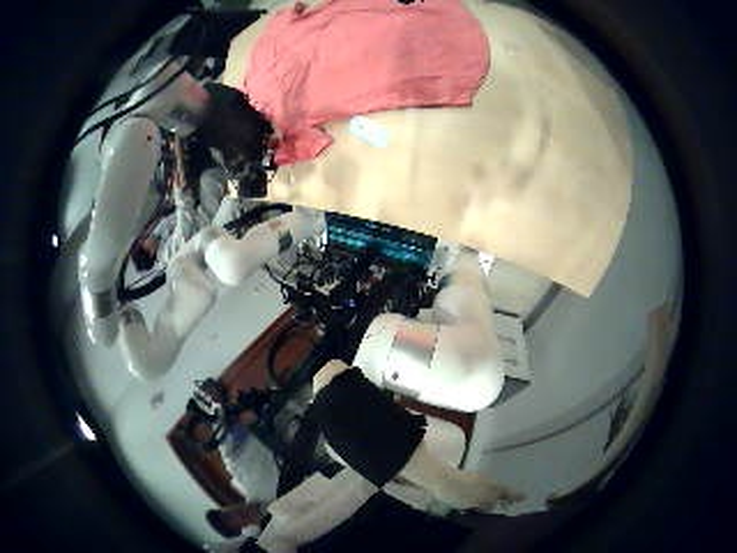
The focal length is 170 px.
| point (514, 273) to point (229, 144) dist (centimetres) | 132.0 |
| point (514, 273) depth estimate (centimetres) | 82.0 |
| point (325, 247) z-depth (centimetres) | 58.2 |
